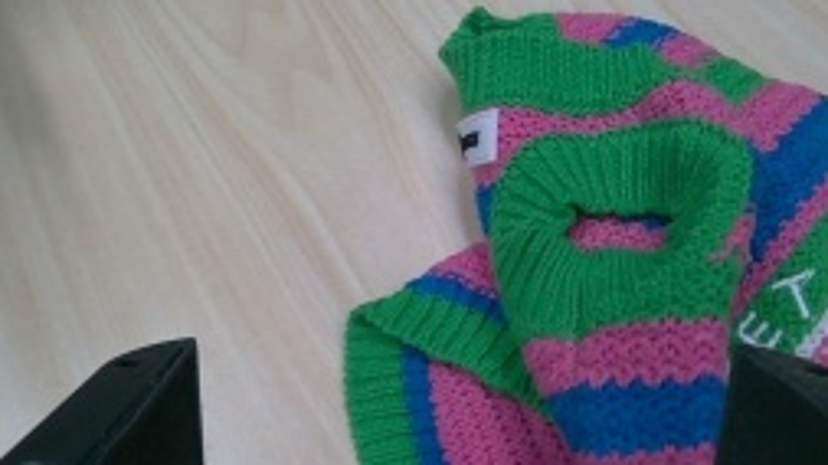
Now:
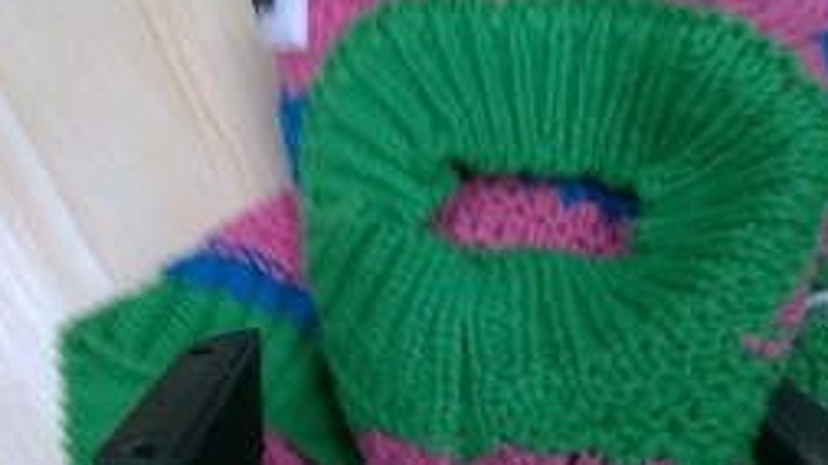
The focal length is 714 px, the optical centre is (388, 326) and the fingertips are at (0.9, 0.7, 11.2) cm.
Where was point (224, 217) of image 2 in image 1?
[437, 260]
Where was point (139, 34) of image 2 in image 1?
[388, 168]
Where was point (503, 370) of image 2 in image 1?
[598, 296]
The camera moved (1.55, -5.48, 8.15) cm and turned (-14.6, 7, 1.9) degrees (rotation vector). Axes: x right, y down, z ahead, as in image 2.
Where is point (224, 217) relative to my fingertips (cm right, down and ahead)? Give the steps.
Same point in image 1: (437, 260)
Lens distortion: small
With the camera's turn undone = (437, 260) rotated by (14.6, -7, -1.9) degrees = (344, 68)
Shift in y = 68 - 217 = -149 px
Pixels from centre = 68 - 326 = -258 px
Depth = (focal length · move down - pixels from centre · move ahead) / shift = (714 · (-5.48) - (-258) · 8.15) / (-149) = (-3912.72 - (-2102.7)) / (-149) = -1810.02 / (-149) = 12.1 cm
Right of the camera = (x - centre x) · depth / focal length = (224 - 388) · 12.1 / 714 = -2.8 cm
Down from the camera = (y - centre y) · depth / focal length = (217 - 326) · 12.1 / 714 = -1.8 cm
From the fingertips = (right, down, depth) - fingertips = (-2.8, -1.8, 12.1) - (0.9, 0.7, 11.2) = (-3.7, -2.5, 0.9) cm
Between the fingers? no
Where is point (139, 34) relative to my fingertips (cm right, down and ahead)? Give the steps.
Same point in image 1: (388, 168)
Lens distortion: small
With the camera's turn undone = (388, 168) rotated by (14.6, -7, -1.9) degrees = (287, -40)
Shift in x = 287 - 139 = 148 px
Pixels from centre = 287 - 388 = -101 px
Depth = (focal length · move right - pixels from centre · move ahead) / shift = (714 · 1.55 - (-101) · 8.15) / 148 = (1106.7 - (-823.15)) / 148 = 1929.85 / 148 = 13.0 cm
Right of the camera = (x - centre x) · depth / focal length = (139 - 388) · 13.0 / 714 = -4.5 cm
Down from the camera = (y - centre y) · depth / focal length = (34 - 326) · 13.0 / 714 = -5.3 cm
From the fingertips = (right, down, depth) - fingertips = (-4.5, -5.3, 13.0) - (0.9, 0.7, 11.2) = (-5.4, -6.0, 1.8) cm
Between the fingers? no
